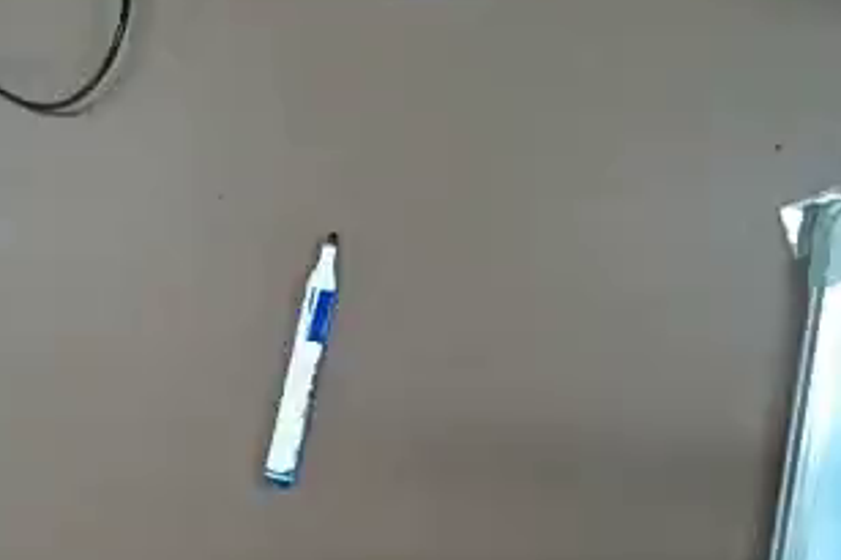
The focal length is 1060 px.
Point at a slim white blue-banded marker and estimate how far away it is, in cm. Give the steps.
Pixel: (323, 282)
Endpoints: (277, 485), (334, 234)
Apparent size = sqrt((334 - 277)^2 + (485 - 234)^2) = 257 px
True size: about 13.5 cm
Distance = focal length * true size / apparent size = 1060 * 13.5 / 257 = 55.7 cm
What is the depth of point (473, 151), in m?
0.557
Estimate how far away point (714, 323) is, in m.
0.570
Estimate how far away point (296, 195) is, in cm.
55.8
